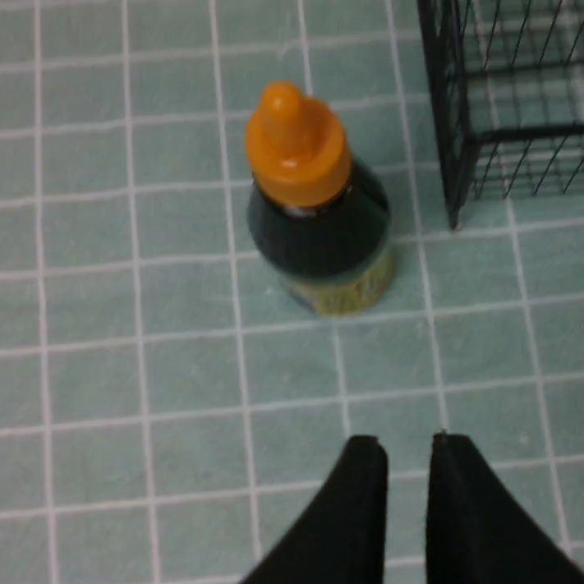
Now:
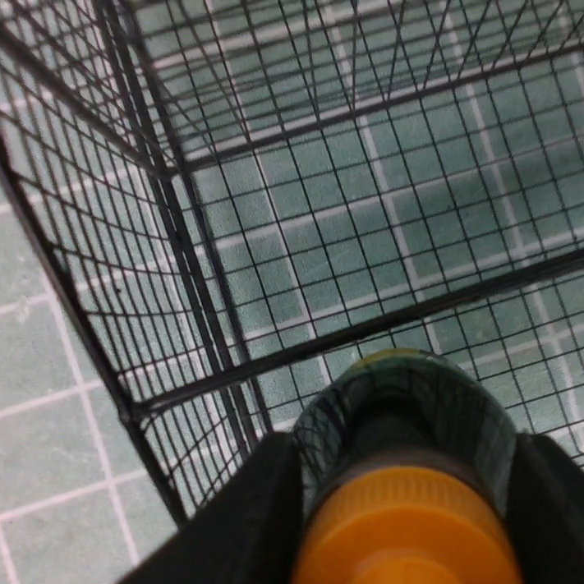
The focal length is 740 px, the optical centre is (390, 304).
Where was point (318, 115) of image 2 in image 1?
out of view
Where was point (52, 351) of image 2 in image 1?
[299, 68]
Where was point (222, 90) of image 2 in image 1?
out of view
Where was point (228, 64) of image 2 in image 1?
out of view
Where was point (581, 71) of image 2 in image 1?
out of view
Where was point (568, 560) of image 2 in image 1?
on the gripper
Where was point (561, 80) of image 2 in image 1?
out of view
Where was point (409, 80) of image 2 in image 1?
out of view
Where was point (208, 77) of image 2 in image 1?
out of view
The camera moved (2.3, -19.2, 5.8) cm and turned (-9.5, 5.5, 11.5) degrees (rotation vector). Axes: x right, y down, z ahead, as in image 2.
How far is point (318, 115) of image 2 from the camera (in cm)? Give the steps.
Match in image 1: out of view, so can't triangulate
Estimated depth ≈ 31.1 cm
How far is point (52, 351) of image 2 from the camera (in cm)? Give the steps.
Match in image 1: (299, 68)
Lens distortion: small
Without the rotation = (299, 68) rotated by (9.5, -5.5, -11.5) degrees = (154, -49)
Parallax in y = -49 − 351 = -400 px
Pixels from centre = -49 − 304 = -353 px
Depth = (focal length × move down − pixels from centre × move ahead) ÷ parallax = (740 × (-19.2) − (-353) × 5.8) ÷ (-400) = (-14208 − (-2047.4)) ÷ (-400) = -12160.6 ÷ (-400) = 30.4 cm
